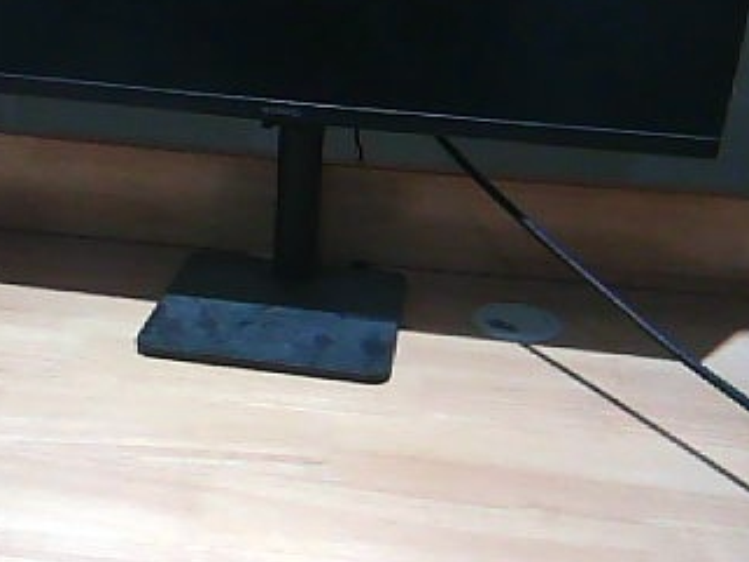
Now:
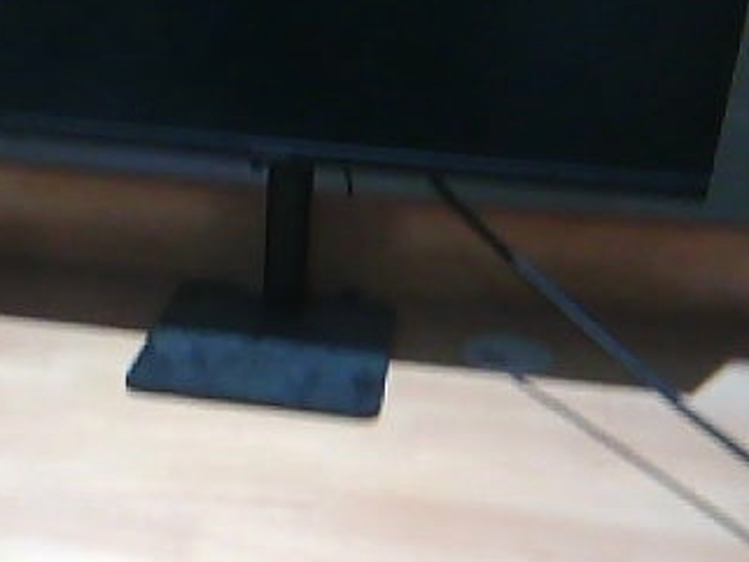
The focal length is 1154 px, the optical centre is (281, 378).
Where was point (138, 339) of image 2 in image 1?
[149, 305]
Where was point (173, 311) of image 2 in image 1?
[183, 279]
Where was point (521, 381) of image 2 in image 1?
[530, 349]
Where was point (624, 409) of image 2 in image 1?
[634, 374]
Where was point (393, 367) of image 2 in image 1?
[402, 333]
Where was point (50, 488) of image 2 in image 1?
[61, 444]
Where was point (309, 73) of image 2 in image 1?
[321, 33]
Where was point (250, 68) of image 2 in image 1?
[262, 28]
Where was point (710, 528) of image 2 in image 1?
[721, 486]
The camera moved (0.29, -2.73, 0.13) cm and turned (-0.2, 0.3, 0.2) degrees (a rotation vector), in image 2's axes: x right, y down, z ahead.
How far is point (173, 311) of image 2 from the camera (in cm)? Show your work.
Match in image 1: (183, 279)
Lens distortion: small
Corrected for the turn = (183, 279) rotated by (0.2, -0.3, -0.2) degrees = (177, 275)
Disparity in y = 275 − 311 = -36 px
Pixels from centre = 275 − 378 = -103 px
Depth = (focal length × move down − pixels from centre × move ahead) / disparity = (1154 × (-2.73) − (-103) × 0.13) / (-36) = (-3150.42 − (-13.39)) / (-36) = -3137.03 / (-36) = 87.1 cm
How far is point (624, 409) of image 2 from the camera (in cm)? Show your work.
Match in image 1: (634, 374)
Lens distortion: small
Corrected for the turn = (634, 374) rotated by (0.2, -0.3, -0.2) degrees = (627, 369)
Disparity in y = 369 − 409 = -40 px
Pixels from centre = 369 − 378 = -9 px
Depth = (focal length × move down − pixels from centre × move ahead) / disparity = (1154 × (-2.73) − (-9) × 0.13) / (-40) = (-3150.42 − (-1.17)) / (-40) = -3149.25 / (-40) = 78.7 cm
